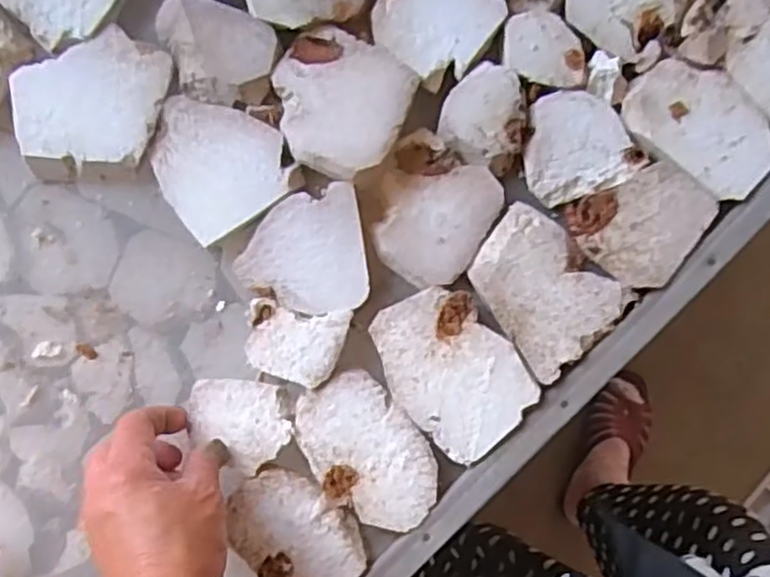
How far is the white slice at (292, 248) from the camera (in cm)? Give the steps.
Edges: (232, 267), (367, 267)
Actual size ≈ 7.7 cm
Size in the image = 367 - 232 = 135 px
Focal length ≈ 740 px
Depth = focal length · actual size / size in the image = 740 · 7.7 / 135 = 42.2 cm
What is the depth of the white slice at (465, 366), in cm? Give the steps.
Edges: (392, 305), (505, 436)
Actual size ≈ 10.1 cm
Size in the image = √((505 - 392)² + (436 - 305)²) = 173 px
Depth = focal length · actual size / size in the image = 740 · 10.1 / 173 = 43.2 cm
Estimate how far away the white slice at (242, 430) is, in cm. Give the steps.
Edges: (188, 426), (292, 426)
Actual size ≈ 6.0 cm
Size in the image = 292 - 188 = 104 px
Depth = focal length · actual size / size in the image = 740 · 6.0 / 104 = 42.7 cm
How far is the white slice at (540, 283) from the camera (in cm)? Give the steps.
Edges: (483, 242), (593, 344)
Actual size ≈ 8.7 cm
Size in the image = √((593 - 483)² + (344 - 242)²) = 150 px
Depth = focal length · actual size / size in the image = 740 · 8.7 / 150 = 42.9 cm
